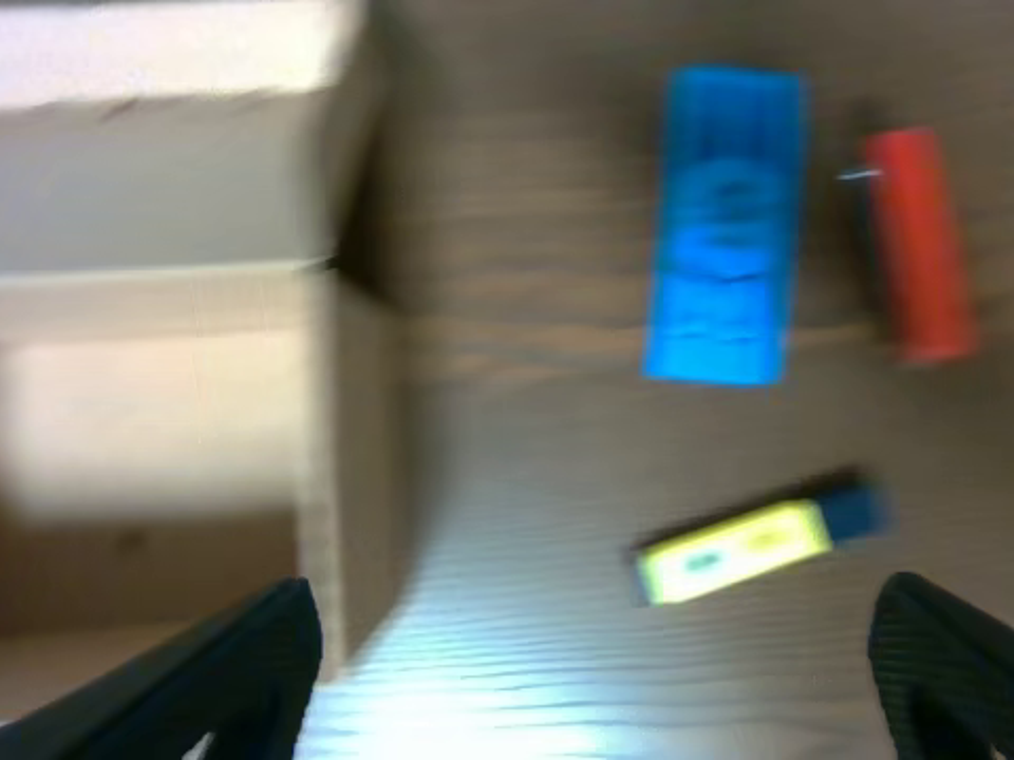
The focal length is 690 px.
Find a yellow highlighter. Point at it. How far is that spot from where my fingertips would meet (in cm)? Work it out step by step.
Where the fingertips would meet: pixel (588, 628), depth ≈ 9.5 cm
Yellow highlighter: pixel (696, 560), depth ≈ 30.3 cm
Ahead = object depth − fingertip depth = 30.3 − 9.5 = 20.8 cm
Right of the fingertips ≈ 4.7 cm
Down from the fingertips ≈ 4.6 cm
Distance = √(ahead² + right² + down²) = √(20.8² + 4.7² + 4.6²) = 21.8 cm
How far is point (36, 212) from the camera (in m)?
0.234
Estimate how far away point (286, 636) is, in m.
0.087
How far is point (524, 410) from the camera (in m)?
0.318
